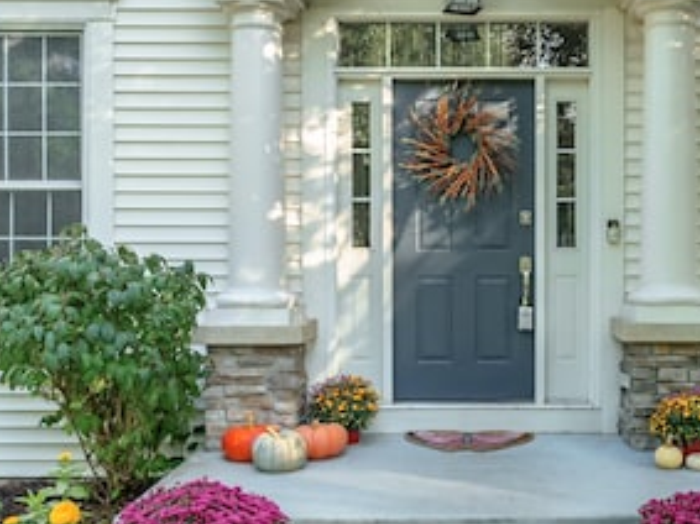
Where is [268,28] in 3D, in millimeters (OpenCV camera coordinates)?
(-444, -1328, 5147)

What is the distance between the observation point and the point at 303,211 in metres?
5.53

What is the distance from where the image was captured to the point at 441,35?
5.44 metres

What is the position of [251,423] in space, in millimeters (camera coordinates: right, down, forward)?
(-528, 898, 5026)

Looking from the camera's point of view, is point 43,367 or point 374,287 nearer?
point 43,367

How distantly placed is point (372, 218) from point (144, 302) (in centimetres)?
151

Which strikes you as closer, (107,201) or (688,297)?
(688,297)

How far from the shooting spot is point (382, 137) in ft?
18.1

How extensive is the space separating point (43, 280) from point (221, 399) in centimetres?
113

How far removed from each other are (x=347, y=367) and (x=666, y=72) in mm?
2588

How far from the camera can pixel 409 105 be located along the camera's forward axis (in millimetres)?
5482

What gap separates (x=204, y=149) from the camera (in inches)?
221

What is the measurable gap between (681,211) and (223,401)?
9.18 feet

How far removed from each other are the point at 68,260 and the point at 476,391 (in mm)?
2429

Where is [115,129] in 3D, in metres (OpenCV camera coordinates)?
(-1.40, -0.81, 5.65)

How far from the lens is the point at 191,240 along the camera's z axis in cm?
563

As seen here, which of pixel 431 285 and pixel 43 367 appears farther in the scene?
pixel 431 285

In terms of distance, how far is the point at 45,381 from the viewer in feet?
15.5

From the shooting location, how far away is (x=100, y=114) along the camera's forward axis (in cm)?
565

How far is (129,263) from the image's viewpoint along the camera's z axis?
4.87 meters

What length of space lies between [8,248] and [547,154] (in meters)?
3.39
